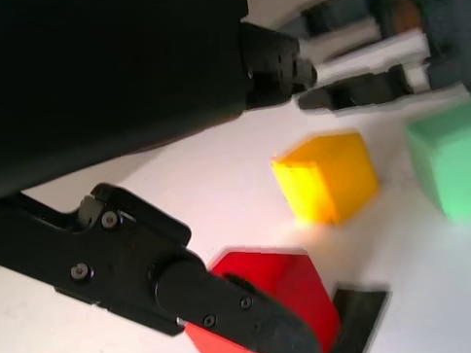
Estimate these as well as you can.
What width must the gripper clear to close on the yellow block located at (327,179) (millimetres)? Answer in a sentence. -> The yellow block located at (327,179) has a width of 55 mm.
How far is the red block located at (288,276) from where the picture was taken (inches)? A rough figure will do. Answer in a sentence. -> Relative to the camera, the red block located at (288,276) sits at a depth of 5 in.
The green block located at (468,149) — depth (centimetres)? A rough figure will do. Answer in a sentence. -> Looking through the camera, the green block located at (468,149) is about 17 cm away.
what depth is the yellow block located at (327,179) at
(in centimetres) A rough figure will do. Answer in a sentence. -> The estimated depth of the yellow block located at (327,179) from the camera is 22 cm.
